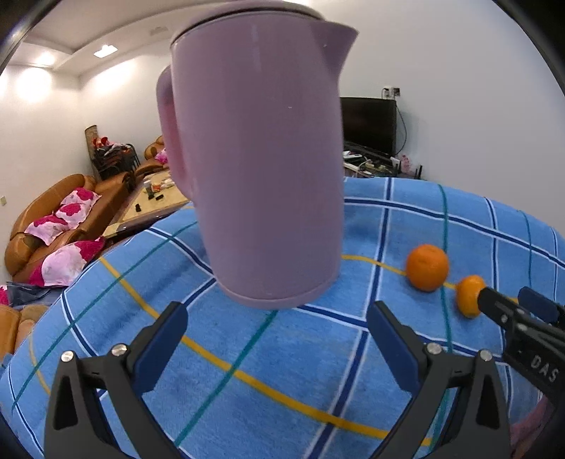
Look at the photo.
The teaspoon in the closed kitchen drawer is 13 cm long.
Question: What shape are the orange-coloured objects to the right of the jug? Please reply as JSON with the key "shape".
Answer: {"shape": "round"}

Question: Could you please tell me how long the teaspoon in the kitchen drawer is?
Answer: 13 cm

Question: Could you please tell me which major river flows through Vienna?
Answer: The Danube flows through Vienna.

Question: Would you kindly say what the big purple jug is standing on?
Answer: It is standing on a blue checked cloth.

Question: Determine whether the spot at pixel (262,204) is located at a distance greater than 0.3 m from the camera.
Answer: no

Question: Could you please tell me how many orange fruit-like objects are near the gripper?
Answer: There are two orange fruit-like objects.

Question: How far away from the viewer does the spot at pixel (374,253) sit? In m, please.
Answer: 0.221 m

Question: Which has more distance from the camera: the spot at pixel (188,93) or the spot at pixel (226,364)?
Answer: the spot at pixel (226,364)

